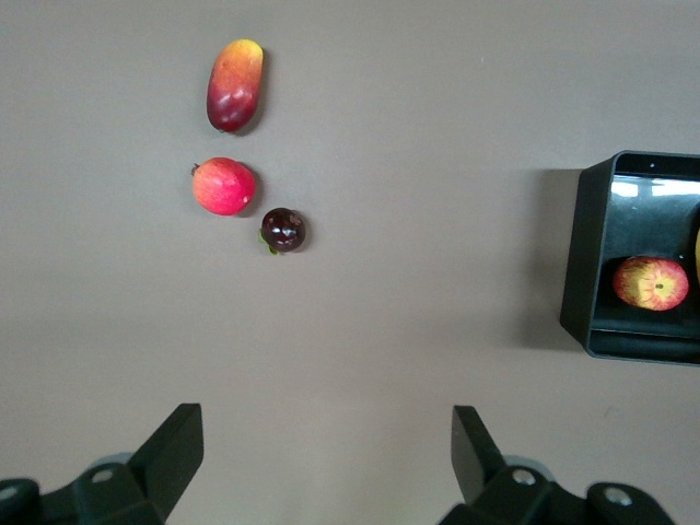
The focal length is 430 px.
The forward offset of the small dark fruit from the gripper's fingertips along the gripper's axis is 40.6 centimetres.
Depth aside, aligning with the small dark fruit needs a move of 8.4 centimetres to the left and 7.6 centimetres up.
